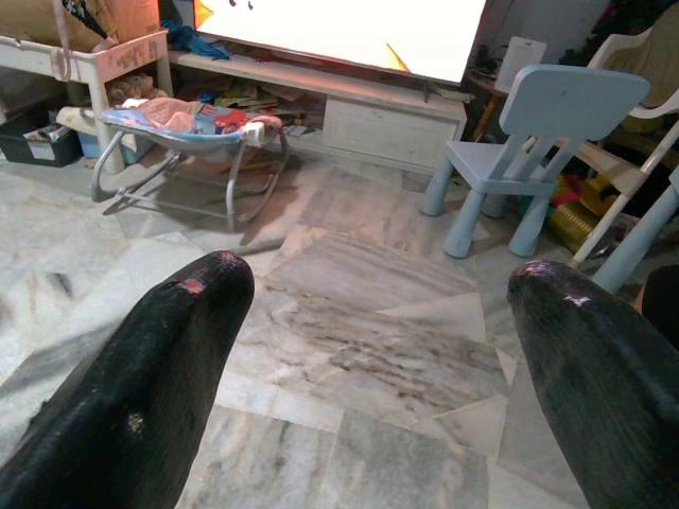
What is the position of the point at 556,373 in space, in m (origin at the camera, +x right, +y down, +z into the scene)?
(0.041, 0.023, 0.082)

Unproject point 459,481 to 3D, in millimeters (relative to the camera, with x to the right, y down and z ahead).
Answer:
(229, 435, 816)

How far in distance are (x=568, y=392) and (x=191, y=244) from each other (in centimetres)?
125.9

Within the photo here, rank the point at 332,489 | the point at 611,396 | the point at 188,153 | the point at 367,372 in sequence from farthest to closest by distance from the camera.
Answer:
1. the point at 188,153
2. the point at 367,372
3. the point at 332,489
4. the point at 611,396

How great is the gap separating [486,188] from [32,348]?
117.0 centimetres

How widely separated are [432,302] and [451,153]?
497 mm

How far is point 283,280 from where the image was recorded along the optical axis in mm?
1175

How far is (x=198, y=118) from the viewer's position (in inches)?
60.51

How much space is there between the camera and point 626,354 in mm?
67

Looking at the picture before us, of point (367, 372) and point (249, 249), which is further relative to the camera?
point (249, 249)

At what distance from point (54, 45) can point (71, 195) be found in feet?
1.463

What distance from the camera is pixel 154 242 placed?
48.73 inches

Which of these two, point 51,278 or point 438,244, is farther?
point 438,244

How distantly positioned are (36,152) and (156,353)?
174.2 cm

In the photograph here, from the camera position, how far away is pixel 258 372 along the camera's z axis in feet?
3.080

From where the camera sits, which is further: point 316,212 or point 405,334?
point 316,212

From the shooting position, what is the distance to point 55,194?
1367 millimetres

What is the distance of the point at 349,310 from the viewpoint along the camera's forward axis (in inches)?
43.99

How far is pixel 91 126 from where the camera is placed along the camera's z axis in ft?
4.777

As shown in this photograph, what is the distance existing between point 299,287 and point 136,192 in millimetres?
690

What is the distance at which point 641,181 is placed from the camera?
120.1cm

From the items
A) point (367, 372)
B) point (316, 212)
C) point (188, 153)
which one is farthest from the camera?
point (316, 212)

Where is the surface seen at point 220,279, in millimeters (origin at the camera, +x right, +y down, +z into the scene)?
(-24, 6, 87)
